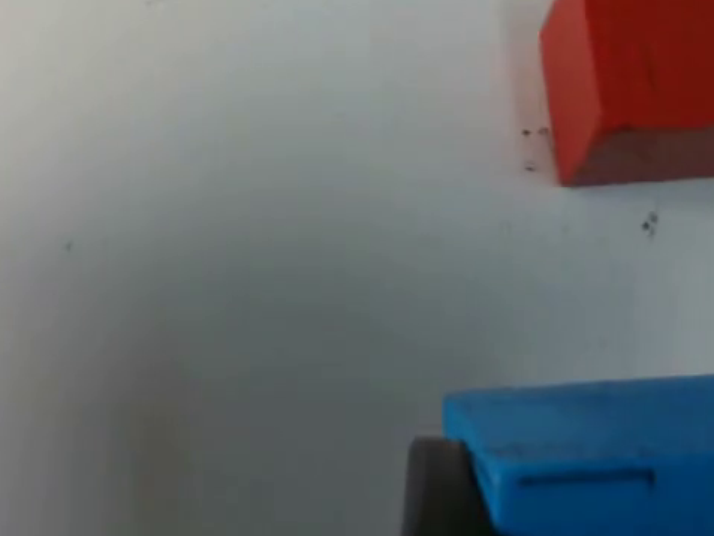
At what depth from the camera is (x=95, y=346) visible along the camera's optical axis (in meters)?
0.262

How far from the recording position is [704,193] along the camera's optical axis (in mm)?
269

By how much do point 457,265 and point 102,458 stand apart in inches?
4.53

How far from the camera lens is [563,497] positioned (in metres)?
0.096

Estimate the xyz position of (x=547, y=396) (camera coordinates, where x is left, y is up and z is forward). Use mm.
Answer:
(-26, -18, 129)

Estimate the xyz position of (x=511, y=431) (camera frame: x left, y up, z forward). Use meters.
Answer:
(-0.018, -0.019, 0.109)

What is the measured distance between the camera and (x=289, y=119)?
0.896 ft

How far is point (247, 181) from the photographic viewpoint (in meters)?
0.270

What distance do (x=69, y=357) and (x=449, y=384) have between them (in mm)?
109

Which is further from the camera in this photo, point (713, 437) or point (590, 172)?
point (590, 172)

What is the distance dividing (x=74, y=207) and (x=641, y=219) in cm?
16.6

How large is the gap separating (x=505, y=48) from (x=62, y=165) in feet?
0.450

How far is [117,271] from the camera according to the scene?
0.872ft

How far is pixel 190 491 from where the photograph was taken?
0.837ft

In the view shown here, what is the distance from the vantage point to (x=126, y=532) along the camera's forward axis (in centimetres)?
25.3

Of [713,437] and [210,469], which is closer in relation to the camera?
[713,437]
